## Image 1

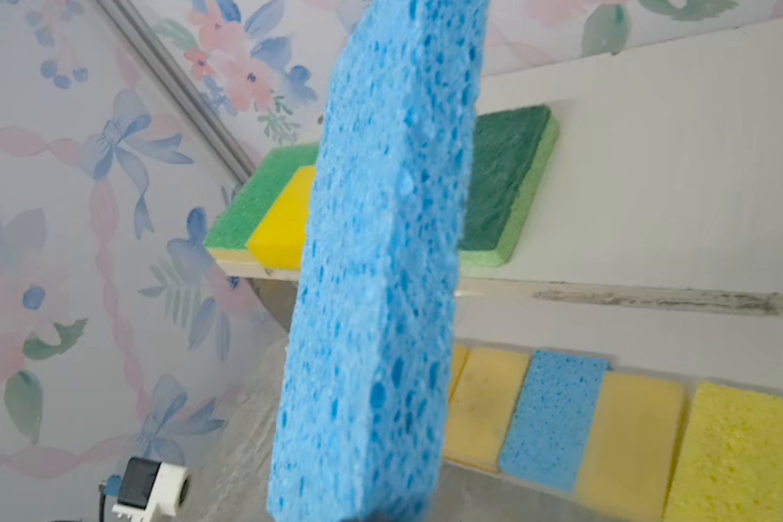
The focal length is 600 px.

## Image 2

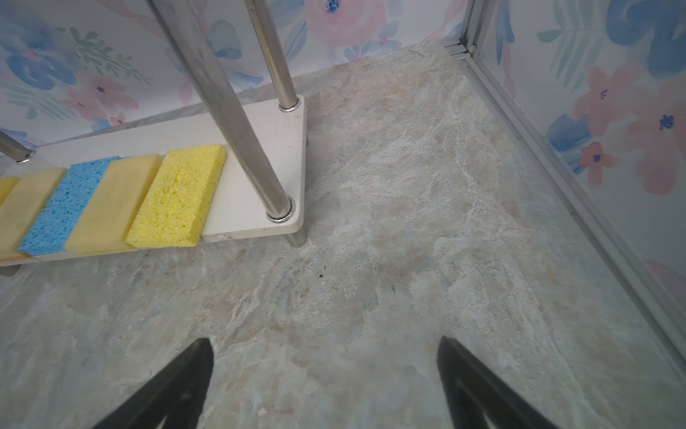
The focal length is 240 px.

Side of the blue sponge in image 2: left.
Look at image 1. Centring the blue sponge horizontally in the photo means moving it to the left.
